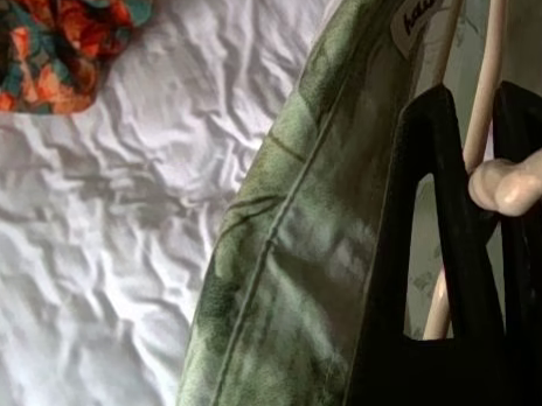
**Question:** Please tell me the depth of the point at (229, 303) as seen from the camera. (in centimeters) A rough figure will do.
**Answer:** 15 centimeters

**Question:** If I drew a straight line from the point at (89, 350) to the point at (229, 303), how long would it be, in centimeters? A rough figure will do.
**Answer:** 78 centimeters

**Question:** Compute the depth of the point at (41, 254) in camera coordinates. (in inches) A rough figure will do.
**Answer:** 38 inches

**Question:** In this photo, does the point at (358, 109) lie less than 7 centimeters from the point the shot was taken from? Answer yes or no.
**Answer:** no

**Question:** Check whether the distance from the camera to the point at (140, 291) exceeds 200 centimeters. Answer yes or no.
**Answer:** no

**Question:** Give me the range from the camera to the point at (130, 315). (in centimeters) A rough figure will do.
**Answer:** 91 centimeters

